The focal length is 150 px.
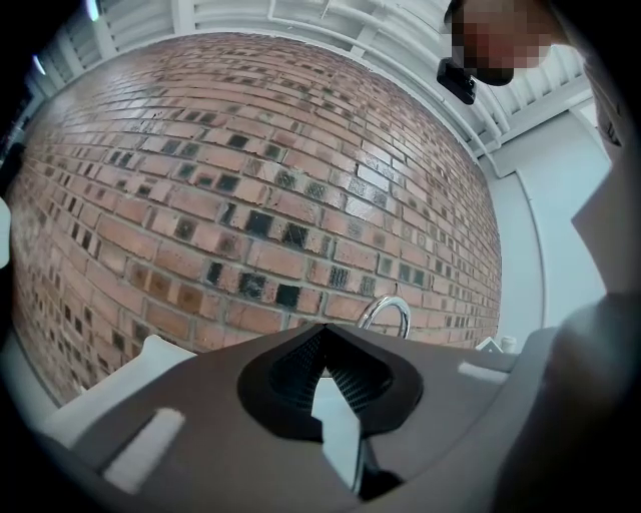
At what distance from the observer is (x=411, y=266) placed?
1.337 ft

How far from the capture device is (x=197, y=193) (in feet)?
0.830

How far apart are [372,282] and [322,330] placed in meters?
0.289

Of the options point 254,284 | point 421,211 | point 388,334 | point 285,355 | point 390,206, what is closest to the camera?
point 285,355

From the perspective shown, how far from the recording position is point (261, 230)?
0.290 meters

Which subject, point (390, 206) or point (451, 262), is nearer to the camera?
point (390, 206)

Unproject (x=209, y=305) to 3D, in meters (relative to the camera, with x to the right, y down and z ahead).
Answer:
(-0.210, 0.095, 0.241)

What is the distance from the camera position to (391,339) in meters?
0.080

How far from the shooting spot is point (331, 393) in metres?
0.273

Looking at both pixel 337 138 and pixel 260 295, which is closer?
pixel 260 295

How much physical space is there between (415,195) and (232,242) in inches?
22.16

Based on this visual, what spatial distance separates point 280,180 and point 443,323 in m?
0.695

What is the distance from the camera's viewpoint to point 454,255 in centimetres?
50.2

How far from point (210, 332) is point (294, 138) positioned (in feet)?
1.601

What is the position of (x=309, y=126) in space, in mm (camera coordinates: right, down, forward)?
(-32, -369, 358)

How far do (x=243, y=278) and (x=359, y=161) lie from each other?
0.427 metres

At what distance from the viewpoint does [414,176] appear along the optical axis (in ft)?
1.551

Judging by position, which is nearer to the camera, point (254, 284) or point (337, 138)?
point (254, 284)

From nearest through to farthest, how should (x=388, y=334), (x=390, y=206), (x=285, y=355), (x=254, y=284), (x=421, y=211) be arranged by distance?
(x=285, y=355) → (x=254, y=284) → (x=388, y=334) → (x=390, y=206) → (x=421, y=211)

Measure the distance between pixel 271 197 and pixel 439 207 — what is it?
617 millimetres

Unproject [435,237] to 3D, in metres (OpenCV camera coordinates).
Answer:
(0.410, -0.060, 0.466)

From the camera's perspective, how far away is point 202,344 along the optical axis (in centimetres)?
22.4

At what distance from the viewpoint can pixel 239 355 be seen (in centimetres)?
6.4
